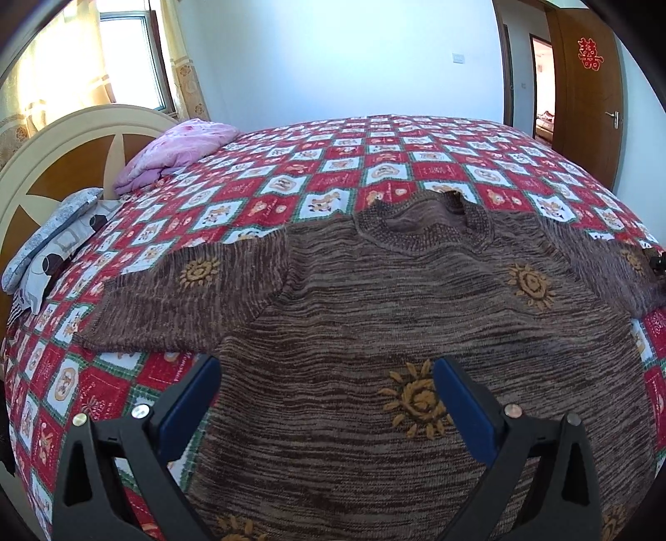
Prompt: Compare the depth of the point at column 363, row 170 and the point at column 223, row 423. Which is farther?
Response: Looks like the point at column 363, row 170.

Prompt: Which would the camera see as farther away: the point at column 163, row 146 or the brown knitted sweater at column 375, row 291?
Response: The point at column 163, row 146.

Prompt: the depth at the point at column 511, row 328?
Response: Roughly 141 mm.

